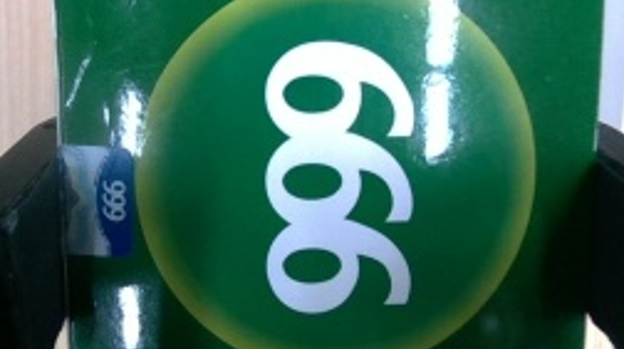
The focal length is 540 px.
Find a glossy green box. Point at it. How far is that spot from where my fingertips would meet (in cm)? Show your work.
Where the fingertips would meet: at (313, 149), depth ≈ 11.2 cm
Glossy green box: at (328, 6), depth ≈ 7.3 cm
Forward = object depth - fingertip depth = 7.3 - 11.2 = -3.9 cm
Right of the fingertips ≈ -0.1 cm
Down from the fingertips ≈ -2.2 cm
Distance = √(forward² + right² + down²) = √((-3.9)² + (-0.1)² + (-2.2)²) = 4.5 cm
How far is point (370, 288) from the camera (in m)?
0.078
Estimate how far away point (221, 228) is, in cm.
7.7
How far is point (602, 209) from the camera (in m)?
0.077
